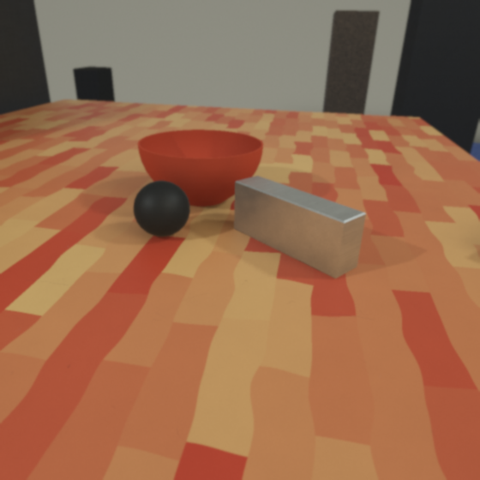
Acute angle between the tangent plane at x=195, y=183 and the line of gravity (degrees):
25°
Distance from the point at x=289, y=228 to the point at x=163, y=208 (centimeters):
7.8 cm
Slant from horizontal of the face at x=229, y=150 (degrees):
70°
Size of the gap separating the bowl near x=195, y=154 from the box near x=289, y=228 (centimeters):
1.7 cm
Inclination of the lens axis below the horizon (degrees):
26°
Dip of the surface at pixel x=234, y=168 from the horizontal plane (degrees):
79°
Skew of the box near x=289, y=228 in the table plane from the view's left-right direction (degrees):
48°
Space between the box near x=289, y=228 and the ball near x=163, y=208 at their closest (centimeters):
3.0 cm
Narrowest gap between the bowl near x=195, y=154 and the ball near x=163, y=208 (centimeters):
1.3 cm
